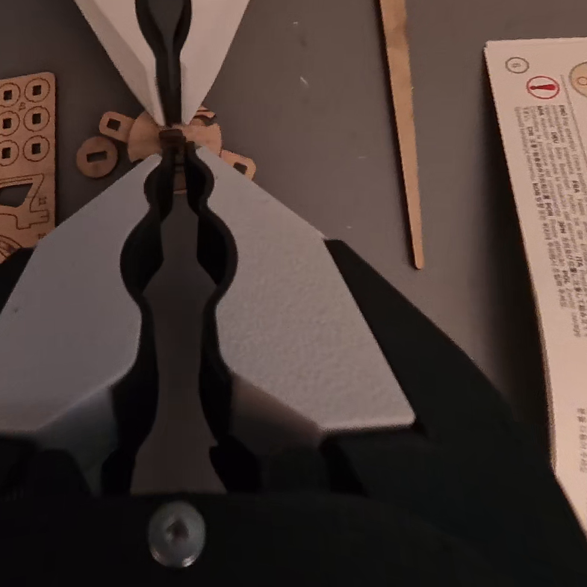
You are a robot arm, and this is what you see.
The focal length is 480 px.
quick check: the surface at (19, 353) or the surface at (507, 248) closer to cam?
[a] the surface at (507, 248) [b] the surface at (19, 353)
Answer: [b]
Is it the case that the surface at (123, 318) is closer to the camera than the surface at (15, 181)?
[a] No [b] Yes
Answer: [b]
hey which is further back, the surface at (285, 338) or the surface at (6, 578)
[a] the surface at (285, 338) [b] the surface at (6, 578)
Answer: [a]
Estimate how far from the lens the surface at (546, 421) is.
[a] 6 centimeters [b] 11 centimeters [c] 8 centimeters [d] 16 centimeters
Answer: [d]
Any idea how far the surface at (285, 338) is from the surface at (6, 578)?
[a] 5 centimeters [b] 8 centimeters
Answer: [a]
